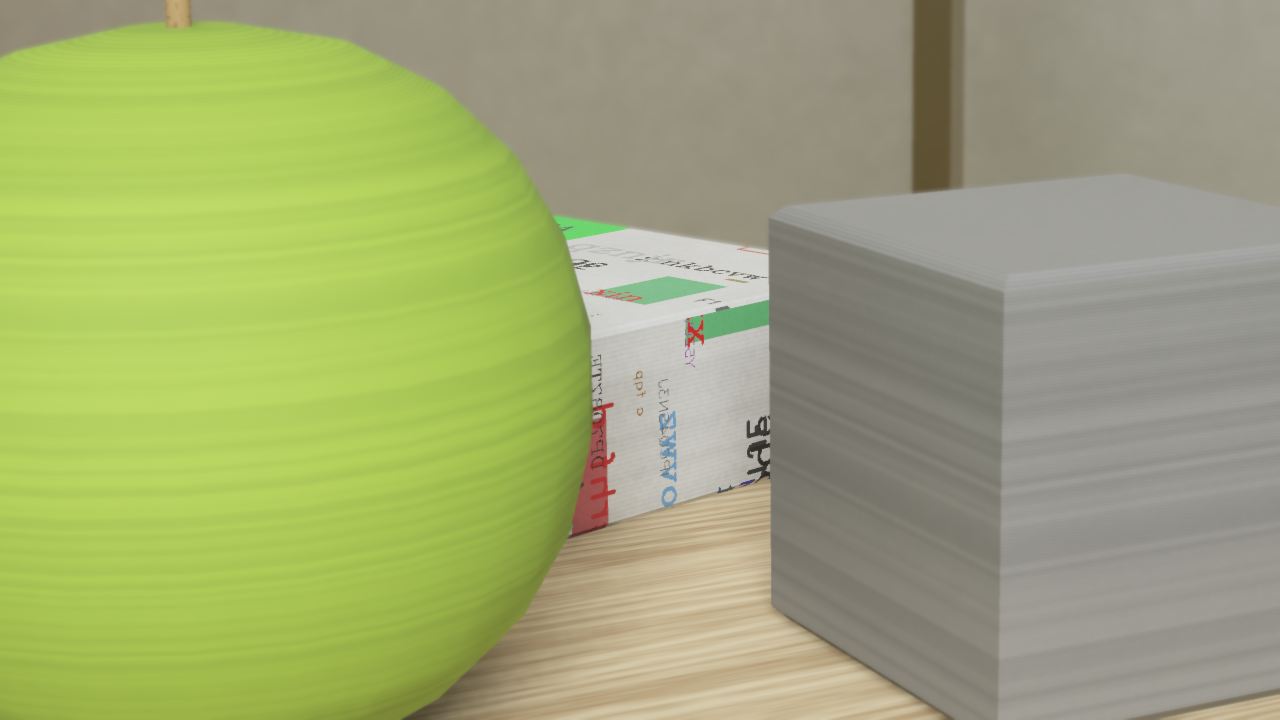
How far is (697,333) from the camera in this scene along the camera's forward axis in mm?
334

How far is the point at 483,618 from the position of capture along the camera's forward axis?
0.24 metres

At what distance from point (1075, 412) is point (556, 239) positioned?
54 mm

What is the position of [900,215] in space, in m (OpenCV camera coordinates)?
(0.029, -0.016, 0.273)

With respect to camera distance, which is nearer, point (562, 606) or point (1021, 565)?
point (1021, 565)

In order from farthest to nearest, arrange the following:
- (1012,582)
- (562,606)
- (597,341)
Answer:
(597,341) > (562,606) > (1012,582)

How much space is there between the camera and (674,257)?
1.216 feet

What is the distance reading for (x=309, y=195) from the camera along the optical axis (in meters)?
0.22

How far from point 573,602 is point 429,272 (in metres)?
0.09

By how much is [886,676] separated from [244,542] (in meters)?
0.08

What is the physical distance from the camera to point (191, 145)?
219 millimetres

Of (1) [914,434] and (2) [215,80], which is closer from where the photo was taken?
(2) [215,80]

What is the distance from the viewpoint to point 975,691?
0.823 feet

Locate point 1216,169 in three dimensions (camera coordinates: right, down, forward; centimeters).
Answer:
(90.8, -30.0, 390.3)

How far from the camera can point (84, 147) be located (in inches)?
8.62

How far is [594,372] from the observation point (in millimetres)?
322

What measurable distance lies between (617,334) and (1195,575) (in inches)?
3.74

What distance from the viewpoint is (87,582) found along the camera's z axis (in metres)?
0.21

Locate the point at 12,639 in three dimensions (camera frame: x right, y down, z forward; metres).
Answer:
(-0.056, 0.025, 0.220)

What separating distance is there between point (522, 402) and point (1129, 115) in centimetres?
379.8

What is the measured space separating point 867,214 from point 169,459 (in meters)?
0.09

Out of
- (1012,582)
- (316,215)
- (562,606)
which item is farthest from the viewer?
(562,606)
